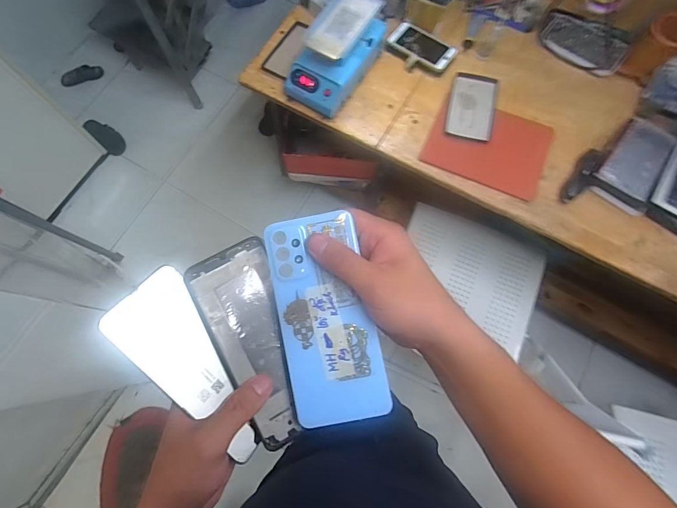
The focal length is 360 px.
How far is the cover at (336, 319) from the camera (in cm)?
29.1
